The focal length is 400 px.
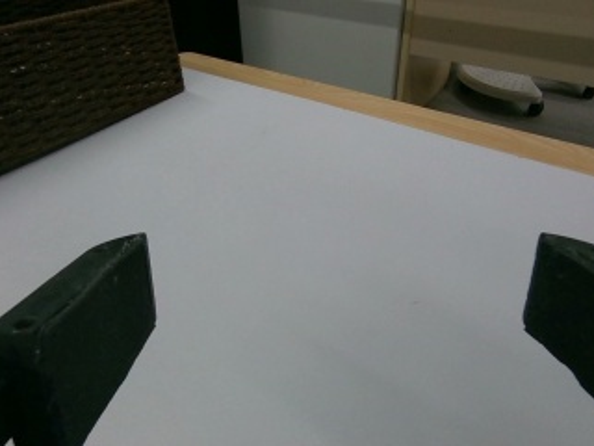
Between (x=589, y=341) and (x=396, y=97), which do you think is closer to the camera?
(x=589, y=341)

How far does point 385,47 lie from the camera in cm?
144.1

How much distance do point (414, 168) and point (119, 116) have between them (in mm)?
345

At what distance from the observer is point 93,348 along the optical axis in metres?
0.070

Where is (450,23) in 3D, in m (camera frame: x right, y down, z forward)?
(0.503, -0.657, 1.313)

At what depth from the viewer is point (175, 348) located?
0.248 metres

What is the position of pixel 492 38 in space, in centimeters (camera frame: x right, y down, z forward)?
(62.0, -58.5, 126.1)

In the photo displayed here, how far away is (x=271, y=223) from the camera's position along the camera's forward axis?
0.333 meters

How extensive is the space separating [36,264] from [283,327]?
201mm

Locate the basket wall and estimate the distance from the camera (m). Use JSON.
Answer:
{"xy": [23, 84], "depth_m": 0.389}

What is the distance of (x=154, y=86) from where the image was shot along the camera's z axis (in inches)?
19.80

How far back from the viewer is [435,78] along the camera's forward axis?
1773mm

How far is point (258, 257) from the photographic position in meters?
0.304

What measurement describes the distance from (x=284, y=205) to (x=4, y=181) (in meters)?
0.284

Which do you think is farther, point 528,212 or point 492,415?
point 528,212

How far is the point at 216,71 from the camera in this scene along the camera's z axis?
0.627 meters

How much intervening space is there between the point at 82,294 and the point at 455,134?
0.464m

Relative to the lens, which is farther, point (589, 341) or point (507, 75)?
point (507, 75)
